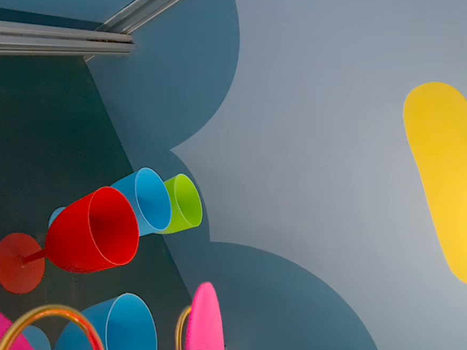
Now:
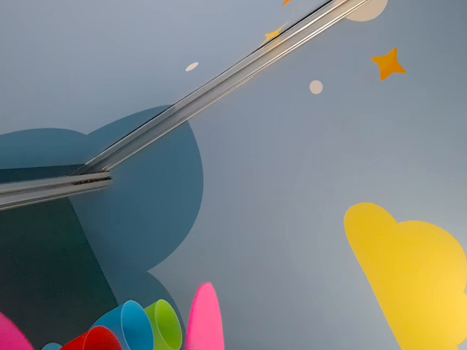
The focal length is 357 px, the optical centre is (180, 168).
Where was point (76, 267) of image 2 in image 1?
[93, 134]
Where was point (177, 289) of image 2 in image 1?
[198, 168]
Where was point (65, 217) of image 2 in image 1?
[81, 81]
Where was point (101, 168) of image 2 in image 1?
[122, 29]
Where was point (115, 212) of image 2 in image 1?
[137, 82]
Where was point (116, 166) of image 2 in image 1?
[138, 29]
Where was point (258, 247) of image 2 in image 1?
[294, 128]
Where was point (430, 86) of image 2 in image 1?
out of view
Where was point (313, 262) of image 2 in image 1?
[357, 149]
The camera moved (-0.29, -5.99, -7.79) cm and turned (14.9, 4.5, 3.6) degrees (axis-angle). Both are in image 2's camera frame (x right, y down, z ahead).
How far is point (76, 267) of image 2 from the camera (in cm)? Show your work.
In image 1: (93, 134)
Lens distortion: small, but non-square pixels can throw off triangulation
Depth by eye ≈ 72.8 cm
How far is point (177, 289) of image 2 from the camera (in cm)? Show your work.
In image 1: (198, 168)
Lens distortion: small, but non-square pixels can throw off triangulation
Depth by eye ≈ 81.8 cm
